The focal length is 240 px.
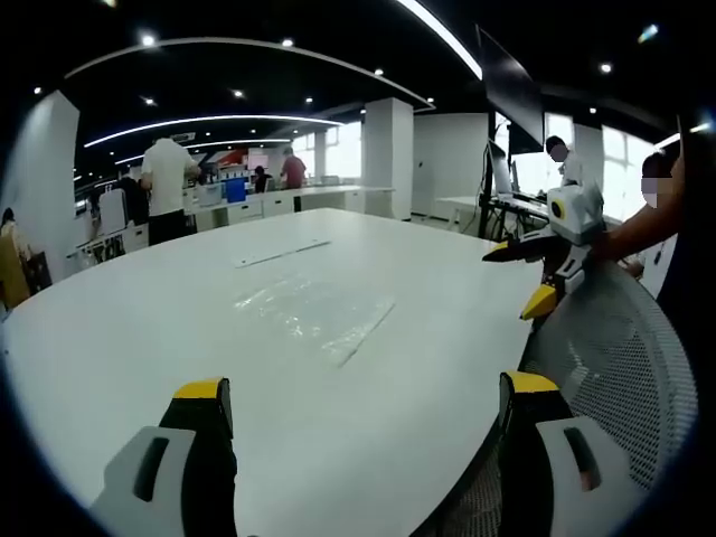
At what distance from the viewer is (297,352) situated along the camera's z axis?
0.28 metres

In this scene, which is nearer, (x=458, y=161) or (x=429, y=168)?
(x=458, y=161)

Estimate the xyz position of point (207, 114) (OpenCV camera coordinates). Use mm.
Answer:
(-3545, -3514, 3565)

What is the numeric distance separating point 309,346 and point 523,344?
0.30 meters

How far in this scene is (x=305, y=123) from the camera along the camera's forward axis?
17.650 feet

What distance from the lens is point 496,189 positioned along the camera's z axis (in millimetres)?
775

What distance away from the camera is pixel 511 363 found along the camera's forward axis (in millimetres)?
251

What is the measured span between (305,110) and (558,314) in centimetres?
591.5

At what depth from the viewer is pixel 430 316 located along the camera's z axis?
1.187ft

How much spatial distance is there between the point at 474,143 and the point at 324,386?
4852 mm

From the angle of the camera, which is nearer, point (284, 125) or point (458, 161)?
point (458, 161)

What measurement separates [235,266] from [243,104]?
5.24 m

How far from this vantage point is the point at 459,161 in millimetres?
4059

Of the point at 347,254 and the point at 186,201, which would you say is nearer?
the point at 347,254

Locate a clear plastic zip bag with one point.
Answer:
[313,309]

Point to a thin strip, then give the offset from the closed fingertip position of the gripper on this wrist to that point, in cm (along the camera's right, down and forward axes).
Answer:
(281, 254), offset (-22.8, -9.8, 49.7)

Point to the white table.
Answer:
[134,324]

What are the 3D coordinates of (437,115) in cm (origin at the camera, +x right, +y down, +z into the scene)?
(149.9, -324.8, 403.6)

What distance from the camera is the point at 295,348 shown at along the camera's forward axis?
28.8 centimetres

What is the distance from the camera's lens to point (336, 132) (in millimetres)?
5334
